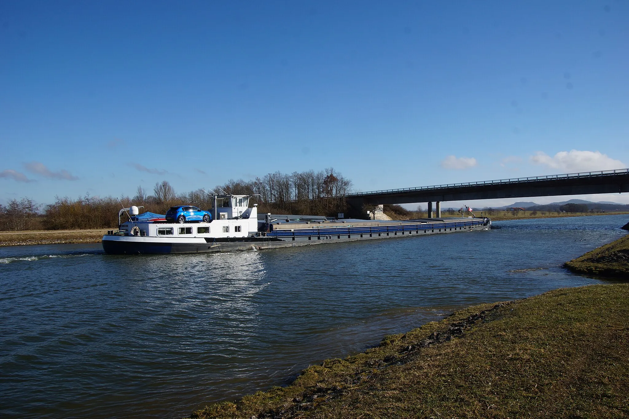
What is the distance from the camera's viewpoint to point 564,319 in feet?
29.8

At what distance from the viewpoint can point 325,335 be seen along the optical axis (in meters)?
11.8

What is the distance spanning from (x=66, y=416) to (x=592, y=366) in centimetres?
1000

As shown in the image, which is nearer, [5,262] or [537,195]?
[5,262]

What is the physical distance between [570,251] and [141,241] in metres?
37.9

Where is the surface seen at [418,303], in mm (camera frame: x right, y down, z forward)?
(4290, 3879, 15508)

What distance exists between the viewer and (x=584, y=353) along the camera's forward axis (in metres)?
6.87

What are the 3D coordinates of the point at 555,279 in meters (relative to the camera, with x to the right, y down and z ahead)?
(12.51, 3.65, 19.56)

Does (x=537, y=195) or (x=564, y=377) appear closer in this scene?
(x=564, y=377)

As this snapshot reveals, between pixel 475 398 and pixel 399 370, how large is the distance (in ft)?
6.13

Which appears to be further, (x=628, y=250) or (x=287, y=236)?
(x=287, y=236)

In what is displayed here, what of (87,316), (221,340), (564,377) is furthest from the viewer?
(87,316)

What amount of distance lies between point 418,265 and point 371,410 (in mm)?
22164

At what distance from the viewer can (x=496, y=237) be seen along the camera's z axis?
52.5 meters

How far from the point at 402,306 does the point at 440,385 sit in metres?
9.10

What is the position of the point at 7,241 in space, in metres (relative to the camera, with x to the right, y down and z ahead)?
(-38.09, 3.96, 46.72)

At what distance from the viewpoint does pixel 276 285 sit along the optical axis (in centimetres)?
2045

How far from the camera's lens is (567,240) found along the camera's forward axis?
147ft

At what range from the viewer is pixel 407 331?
11594mm

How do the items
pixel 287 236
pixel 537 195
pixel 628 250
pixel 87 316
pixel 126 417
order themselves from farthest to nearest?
pixel 537 195 > pixel 287 236 > pixel 628 250 > pixel 87 316 > pixel 126 417

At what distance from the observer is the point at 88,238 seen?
51.2m

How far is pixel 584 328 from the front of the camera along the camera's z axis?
825 cm

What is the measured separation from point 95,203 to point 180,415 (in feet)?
221
